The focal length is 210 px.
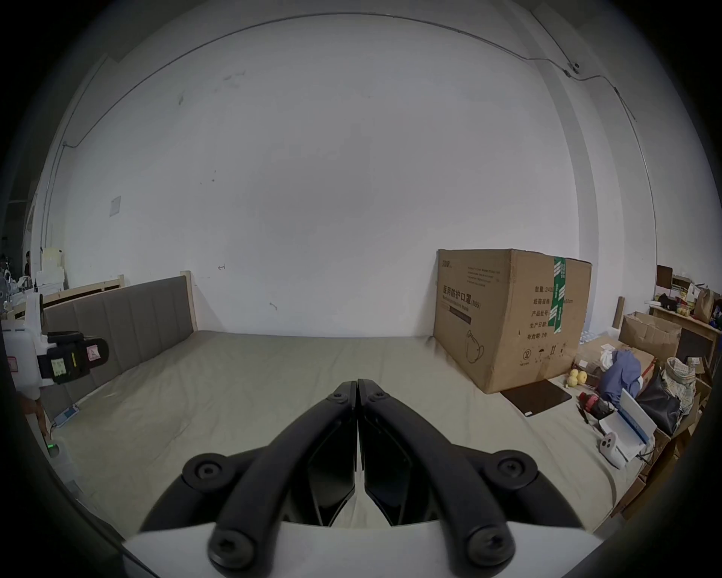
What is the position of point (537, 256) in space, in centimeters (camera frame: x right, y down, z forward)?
(57.7, -10.8, 53.9)

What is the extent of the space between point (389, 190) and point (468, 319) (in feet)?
2.514

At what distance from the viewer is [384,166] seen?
104.6 centimetres

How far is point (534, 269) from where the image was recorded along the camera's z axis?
542 millimetres

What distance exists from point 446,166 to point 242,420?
1.487 meters

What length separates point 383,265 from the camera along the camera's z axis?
113.9 centimetres

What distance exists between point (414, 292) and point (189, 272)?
4.593 feet

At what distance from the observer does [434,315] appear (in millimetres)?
1197

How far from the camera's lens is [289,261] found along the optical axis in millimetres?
1111

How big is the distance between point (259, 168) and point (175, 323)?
3.325 ft

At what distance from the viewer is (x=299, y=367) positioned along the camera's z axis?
2.668ft

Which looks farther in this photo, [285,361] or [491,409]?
[285,361]

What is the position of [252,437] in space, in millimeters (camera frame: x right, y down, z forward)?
(-282, 380, 420)

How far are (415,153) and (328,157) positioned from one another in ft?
1.611

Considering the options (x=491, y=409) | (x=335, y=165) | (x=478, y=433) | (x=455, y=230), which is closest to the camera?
(x=478, y=433)

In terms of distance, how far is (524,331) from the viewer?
0.575 meters

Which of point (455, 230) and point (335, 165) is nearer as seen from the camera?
point (335, 165)

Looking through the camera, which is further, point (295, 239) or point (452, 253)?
point (295, 239)

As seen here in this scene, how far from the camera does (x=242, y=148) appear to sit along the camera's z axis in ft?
3.218

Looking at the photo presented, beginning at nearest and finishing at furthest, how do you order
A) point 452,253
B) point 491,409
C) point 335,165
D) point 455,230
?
1. point 491,409
2. point 452,253
3. point 335,165
4. point 455,230

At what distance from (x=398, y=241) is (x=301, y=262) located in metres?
0.535

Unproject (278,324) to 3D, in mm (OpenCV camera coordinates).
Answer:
(-477, 204, 1166)

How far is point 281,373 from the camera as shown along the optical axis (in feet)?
2.471
